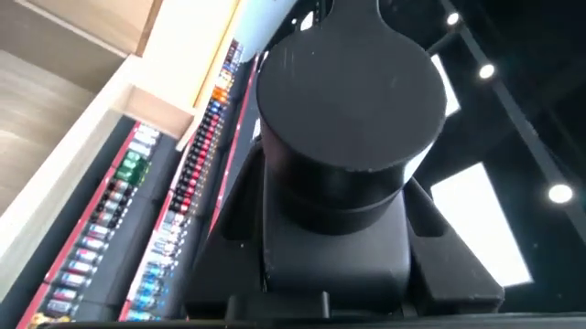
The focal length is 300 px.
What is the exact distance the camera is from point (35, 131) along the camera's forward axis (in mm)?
606

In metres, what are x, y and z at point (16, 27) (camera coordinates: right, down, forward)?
(-0.552, -0.270, 0.594)

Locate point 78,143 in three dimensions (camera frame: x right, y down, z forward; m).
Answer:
(-0.351, -0.033, 0.485)

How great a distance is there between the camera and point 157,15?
0.589 metres

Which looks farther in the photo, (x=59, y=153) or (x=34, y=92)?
(x=34, y=92)

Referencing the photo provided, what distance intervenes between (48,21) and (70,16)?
4.3 centimetres

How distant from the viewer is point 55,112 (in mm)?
648

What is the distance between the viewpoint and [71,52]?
24.99 inches

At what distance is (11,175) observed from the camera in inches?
21.36

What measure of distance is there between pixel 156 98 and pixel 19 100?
0.860ft

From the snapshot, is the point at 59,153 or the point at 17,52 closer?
the point at 59,153

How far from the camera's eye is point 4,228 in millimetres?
370

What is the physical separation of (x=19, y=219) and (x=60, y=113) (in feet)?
1.175

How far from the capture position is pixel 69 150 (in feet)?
1.541

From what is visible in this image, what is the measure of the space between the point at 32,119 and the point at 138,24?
0.297 metres

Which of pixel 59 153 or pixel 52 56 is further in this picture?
pixel 52 56

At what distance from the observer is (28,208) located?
401 mm
